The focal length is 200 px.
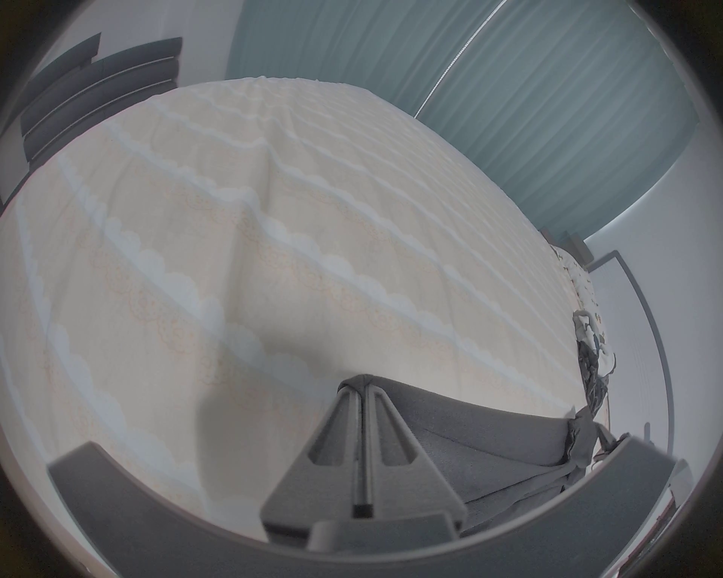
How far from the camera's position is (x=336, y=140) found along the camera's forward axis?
0.794ft

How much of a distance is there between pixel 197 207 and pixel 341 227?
0.370 feet

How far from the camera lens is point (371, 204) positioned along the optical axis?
0.193 meters

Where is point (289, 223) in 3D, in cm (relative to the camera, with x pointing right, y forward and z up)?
(-5.4, 13.7, 4.9)

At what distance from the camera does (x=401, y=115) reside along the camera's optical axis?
0.633m

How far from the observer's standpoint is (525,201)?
1113 millimetres

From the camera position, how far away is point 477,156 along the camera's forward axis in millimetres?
1040

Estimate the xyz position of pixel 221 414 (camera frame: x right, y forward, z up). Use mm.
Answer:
(-65, 69, -58)

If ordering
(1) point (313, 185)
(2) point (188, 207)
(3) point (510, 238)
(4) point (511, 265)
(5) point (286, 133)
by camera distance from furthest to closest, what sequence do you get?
(3) point (510, 238), (4) point (511, 265), (5) point (286, 133), (1) point (313, 185), (2) point (188, 207)

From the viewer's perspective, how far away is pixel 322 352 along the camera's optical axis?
0.109m

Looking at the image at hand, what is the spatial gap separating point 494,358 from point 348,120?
468 millimetres

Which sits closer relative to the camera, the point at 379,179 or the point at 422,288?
the point at 422,288

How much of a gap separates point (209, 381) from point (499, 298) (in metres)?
0.314

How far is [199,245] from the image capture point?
3.90 inches

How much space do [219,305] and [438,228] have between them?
0.807 ft

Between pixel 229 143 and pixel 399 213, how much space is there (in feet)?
0.669

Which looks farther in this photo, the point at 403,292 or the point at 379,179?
the point at 379,179

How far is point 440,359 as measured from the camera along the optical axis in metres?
0.143

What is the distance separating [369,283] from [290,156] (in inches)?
6.52

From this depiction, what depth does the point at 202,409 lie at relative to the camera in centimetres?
6.5

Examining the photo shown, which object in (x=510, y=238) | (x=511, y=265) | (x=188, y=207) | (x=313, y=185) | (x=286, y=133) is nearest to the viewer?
(x=188, y=207)

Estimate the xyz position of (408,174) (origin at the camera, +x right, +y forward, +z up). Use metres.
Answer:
(0.075, 0.281, 0.184)
